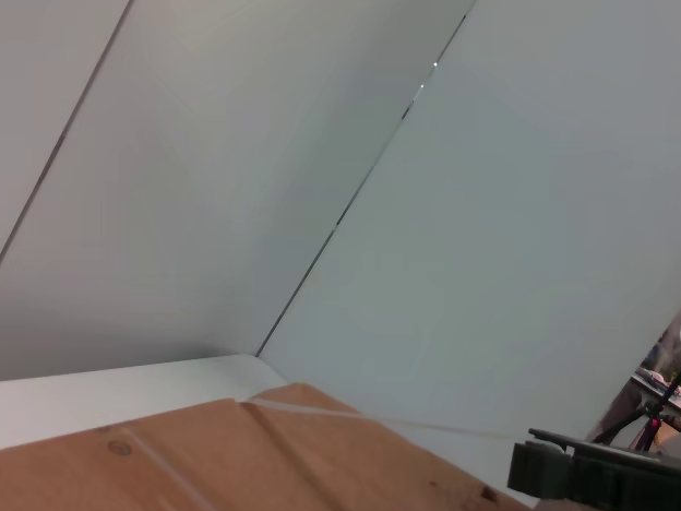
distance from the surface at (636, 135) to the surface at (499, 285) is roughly 22.0cm
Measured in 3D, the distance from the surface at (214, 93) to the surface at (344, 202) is 27.4cm.
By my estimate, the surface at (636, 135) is 72.8cm from the camera.
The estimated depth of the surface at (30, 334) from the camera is 68.5cm.
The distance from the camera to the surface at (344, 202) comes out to 89.4cm.
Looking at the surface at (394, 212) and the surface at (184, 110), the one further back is the surface at (394, 212).
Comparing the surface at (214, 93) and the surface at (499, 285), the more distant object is the surface at (499, 285).
